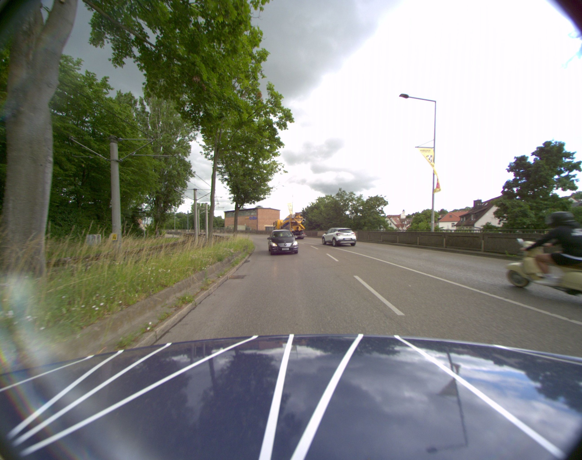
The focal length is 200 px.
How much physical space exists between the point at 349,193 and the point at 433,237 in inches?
1021

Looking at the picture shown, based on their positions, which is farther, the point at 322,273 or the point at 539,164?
the point at 539,164

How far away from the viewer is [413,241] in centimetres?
1429

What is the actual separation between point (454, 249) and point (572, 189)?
970 cm

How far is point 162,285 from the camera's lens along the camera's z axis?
430 centimetres

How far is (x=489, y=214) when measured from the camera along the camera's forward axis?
120 ft

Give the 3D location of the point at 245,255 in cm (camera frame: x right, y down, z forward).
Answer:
(-282, 139, 1250)

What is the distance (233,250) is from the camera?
10.4 metres

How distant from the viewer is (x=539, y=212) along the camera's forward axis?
1335 cm

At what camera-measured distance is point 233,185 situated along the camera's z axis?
15889 mm

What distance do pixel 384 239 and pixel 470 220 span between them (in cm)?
3800

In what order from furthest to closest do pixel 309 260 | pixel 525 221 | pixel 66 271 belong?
pixel 525 221 → pixel 309 260 → pixel 66 271

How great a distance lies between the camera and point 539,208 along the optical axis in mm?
13139

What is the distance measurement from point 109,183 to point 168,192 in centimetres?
1942

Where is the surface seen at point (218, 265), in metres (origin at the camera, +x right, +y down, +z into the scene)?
(-2.76, 1.24, 7.64)

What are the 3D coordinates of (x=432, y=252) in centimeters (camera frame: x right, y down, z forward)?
(820, 115, 1192)

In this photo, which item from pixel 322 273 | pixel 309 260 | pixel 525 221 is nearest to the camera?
pixel 322 273

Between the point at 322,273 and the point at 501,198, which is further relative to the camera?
the point at 501,198

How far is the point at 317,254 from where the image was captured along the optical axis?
43.6ft

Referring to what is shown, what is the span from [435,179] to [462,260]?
7440 millimetres

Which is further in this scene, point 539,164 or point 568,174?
point 568,174

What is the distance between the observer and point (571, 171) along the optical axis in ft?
44.4

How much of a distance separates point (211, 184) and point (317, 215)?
35.8m
